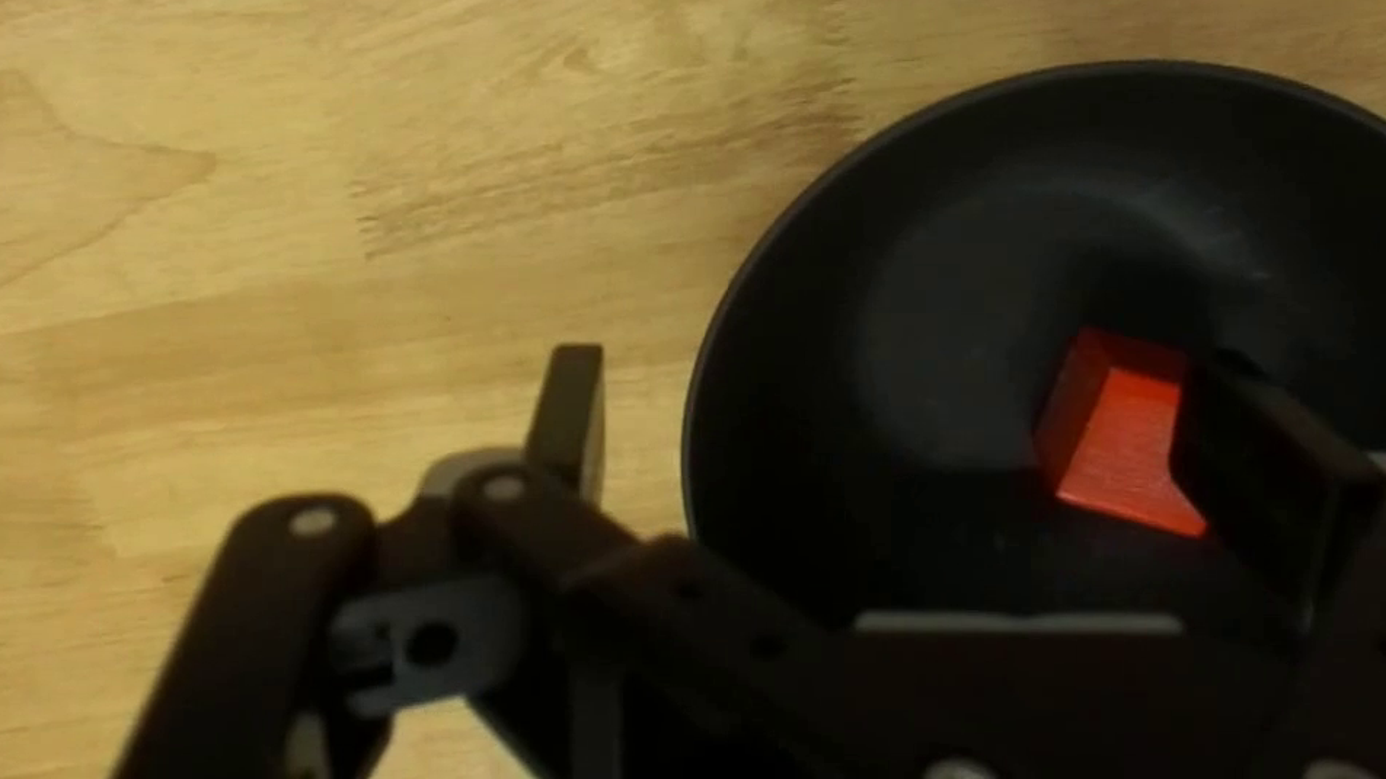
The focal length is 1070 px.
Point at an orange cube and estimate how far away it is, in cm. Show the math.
Position in the image: (1133, 436)
Opposite edges: (1113, 516), (1160, 346)
Size in the image = sqrt((1160 - 1113)^2 + (516 - 346)^2) = 176 px
Real size: about 4.2 cm
Distance = focal length * real size / size in the image = 1070 * 4.2 / 176 = 25.5 cm
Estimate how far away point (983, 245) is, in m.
0.267
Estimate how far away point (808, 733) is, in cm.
7.3
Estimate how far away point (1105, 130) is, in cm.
24.1
